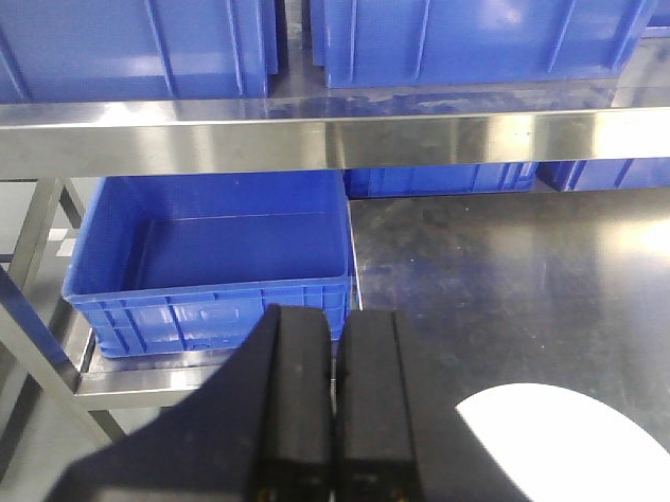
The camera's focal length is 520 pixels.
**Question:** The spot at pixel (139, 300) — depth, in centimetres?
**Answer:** 76.0 cm

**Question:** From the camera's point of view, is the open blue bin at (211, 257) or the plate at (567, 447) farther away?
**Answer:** the open blue bin

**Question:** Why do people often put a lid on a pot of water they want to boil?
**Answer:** The lid keeps heat in, so the water boils sooner.

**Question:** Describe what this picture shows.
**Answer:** A dark gripper reaches over a metal work surface with an empty blue bin and a round white object, below a shelf holding more blue bins.

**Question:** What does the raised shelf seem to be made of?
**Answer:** It seems to be made of shiny metal, probably stainless steel.

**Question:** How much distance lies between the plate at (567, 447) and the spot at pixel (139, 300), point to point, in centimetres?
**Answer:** 60.4 cm

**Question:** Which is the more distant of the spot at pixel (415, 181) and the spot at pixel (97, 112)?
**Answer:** the spot at pixel (415, 181)

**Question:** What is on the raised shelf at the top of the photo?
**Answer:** Blue bins are on the raised shelf.

